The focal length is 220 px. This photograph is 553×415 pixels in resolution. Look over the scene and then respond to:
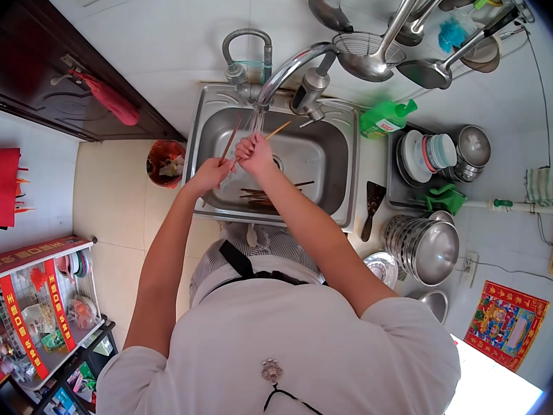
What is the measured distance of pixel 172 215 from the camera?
1.192ft

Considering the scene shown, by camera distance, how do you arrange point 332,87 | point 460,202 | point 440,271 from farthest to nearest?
point 460,202, point 332,87, point 440,271

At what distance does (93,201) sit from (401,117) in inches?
76.15

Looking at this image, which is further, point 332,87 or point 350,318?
point 332,87

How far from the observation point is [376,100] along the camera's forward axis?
570mm

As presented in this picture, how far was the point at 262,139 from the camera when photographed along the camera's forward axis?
1.626ft

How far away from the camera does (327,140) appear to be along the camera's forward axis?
726 millimetres

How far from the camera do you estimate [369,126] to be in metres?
0.626

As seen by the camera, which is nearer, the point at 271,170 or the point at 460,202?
the point at 271,170

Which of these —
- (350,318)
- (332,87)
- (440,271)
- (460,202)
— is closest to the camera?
(350,318)

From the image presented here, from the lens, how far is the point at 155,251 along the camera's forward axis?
32.9 cm

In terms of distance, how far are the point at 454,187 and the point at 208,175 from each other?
3.164 feet

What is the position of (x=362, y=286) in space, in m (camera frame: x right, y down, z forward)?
(0.120, 0.110, 0.269)

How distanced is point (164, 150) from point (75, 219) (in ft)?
3.685

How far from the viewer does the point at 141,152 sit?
1.240 metres

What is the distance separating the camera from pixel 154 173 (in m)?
1.077

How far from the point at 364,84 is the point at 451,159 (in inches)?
16.37

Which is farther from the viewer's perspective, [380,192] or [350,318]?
[380,192]

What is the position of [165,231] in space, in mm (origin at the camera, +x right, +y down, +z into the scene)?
(-197, 43, 346)

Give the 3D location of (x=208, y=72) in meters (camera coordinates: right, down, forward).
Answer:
(-0.195, -0.390, 0.510)

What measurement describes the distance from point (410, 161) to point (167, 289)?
79.0 cm

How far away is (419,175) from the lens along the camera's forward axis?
0.656 m

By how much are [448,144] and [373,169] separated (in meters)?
0.313
